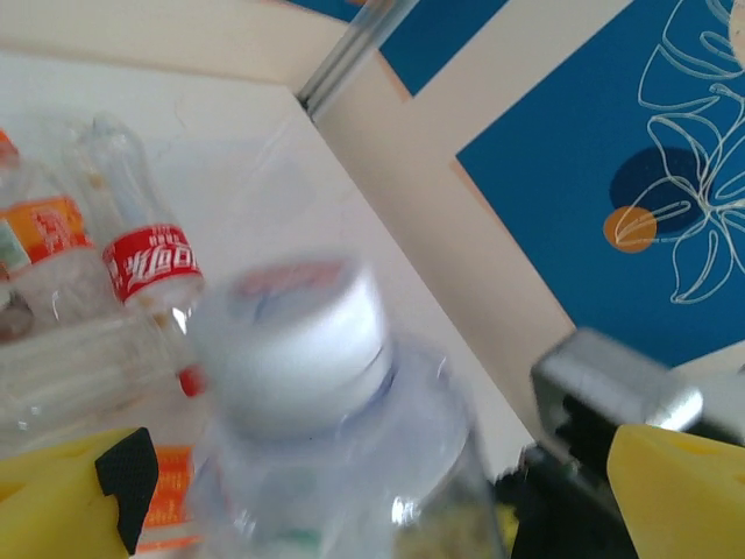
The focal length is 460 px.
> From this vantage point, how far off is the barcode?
roughly 11.1 inches
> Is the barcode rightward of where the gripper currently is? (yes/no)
no
